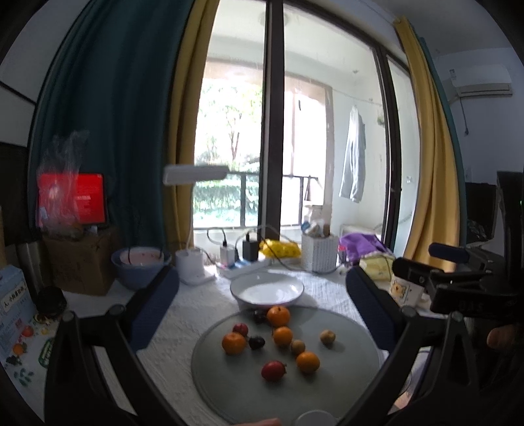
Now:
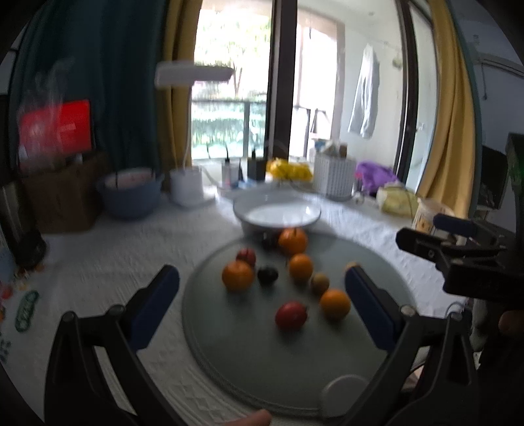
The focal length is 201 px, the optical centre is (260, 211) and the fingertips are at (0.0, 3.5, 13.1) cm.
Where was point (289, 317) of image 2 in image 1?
[272, 371]
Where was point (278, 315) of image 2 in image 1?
[264, 370]
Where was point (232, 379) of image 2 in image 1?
[230, 412]
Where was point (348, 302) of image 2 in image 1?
[318, 360]
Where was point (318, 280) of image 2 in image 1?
[296, 345]
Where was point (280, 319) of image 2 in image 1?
[265, 372]
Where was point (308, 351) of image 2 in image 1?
[287, 395]
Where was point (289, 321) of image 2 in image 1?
[271, 374]
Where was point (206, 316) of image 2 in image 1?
[210, 370]
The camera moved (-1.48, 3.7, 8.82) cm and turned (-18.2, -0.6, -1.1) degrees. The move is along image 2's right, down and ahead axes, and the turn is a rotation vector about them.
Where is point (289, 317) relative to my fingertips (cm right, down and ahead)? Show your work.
Same point in image 1: (272, 371)
Lens distortion: too large to triangulate
Depth by eye ≈ 17.6 cm
Right of the camera ≈ 2.9 cm
Down from the camera ≈ 10.5 cm
From the fingertips = (right, down, depth) − fingertips = (2.9, 10.5, 17.6) − (0.0, 3.5, 13.1) = (2.9, 7.0, 4.5) cm
Is that point where the fingertips would close? no
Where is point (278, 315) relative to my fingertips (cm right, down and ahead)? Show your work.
Same point in image 1: (264, 370)
Lens distortion: too large to triangulate
Depth by eye ≈ 18.2 cm
Right of the camera ≈ 1.9 cm
Down from the camera ≈ 10.4 cm
From the fingertips = (right, down, depth) − fingertips = (1.9, 10.4, 18.2) − (0.0, 3.5, 13.1) = (1.9, 6.9, 5.1) cm
Is that point where the fingertips would close? no
